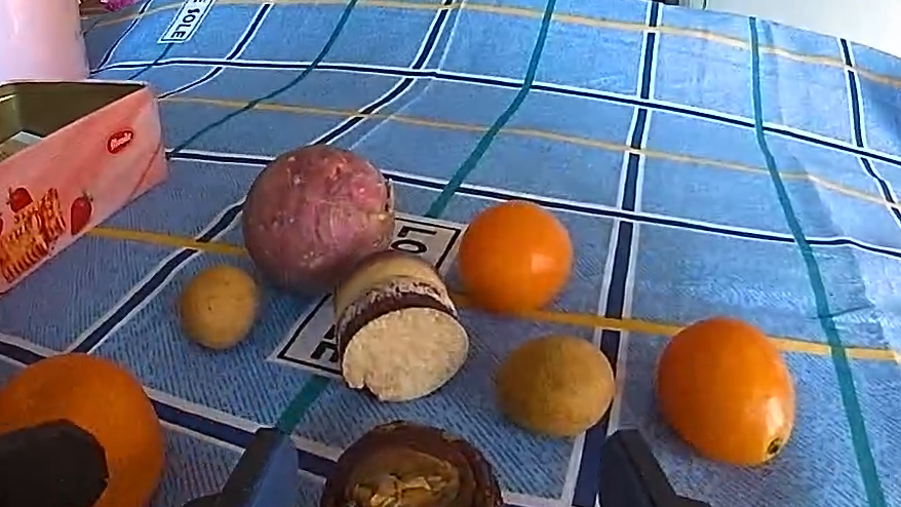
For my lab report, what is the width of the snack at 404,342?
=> about 3.0 centimetres
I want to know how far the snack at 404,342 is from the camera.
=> about 15.6 centimetres
